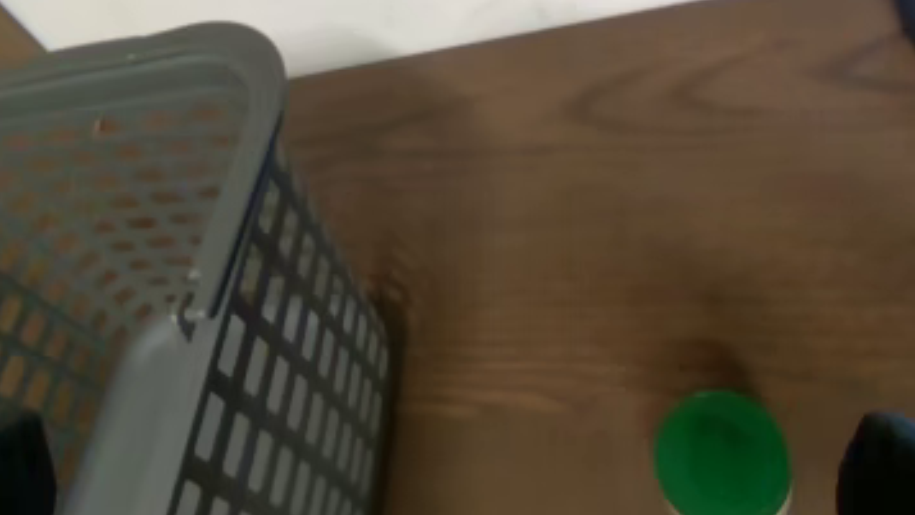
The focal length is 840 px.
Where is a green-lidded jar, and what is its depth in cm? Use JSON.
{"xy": [721, 444], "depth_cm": 41.6}
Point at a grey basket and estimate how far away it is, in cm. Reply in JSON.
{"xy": [60, 260], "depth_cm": 57.9}
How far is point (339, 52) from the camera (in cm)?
79.5
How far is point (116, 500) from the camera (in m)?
0.592
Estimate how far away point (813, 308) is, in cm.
52.1
